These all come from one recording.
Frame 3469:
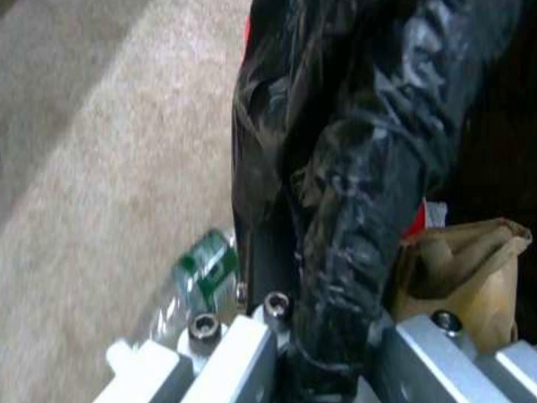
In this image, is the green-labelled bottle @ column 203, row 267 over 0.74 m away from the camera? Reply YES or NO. NO
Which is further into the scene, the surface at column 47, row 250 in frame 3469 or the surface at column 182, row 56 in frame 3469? surface at column 182, row 56 in frame 3469
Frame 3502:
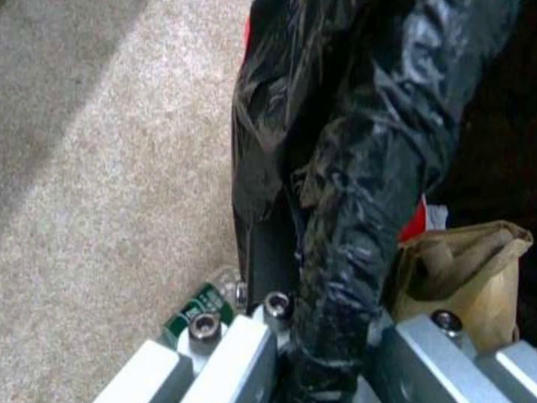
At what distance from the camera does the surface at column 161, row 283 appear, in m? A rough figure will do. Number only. 0.40
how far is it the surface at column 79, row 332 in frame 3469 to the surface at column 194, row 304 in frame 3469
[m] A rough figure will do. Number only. 0.12
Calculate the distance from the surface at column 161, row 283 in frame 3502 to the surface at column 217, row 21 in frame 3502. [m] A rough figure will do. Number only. 0.37
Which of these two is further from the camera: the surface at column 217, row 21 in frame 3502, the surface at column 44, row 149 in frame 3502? surface at column 217, row 21 in frame 3502
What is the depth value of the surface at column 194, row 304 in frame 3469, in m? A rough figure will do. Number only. 0.37
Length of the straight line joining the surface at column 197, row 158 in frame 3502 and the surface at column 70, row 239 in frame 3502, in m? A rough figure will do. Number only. 0.17
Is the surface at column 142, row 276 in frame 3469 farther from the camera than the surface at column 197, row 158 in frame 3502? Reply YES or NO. NO
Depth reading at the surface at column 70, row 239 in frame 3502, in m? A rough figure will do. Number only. 0.39
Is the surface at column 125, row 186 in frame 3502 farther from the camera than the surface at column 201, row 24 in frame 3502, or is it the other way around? surface at column 201, row 24 in frame 3502
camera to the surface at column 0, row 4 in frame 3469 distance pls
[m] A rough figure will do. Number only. 0.54
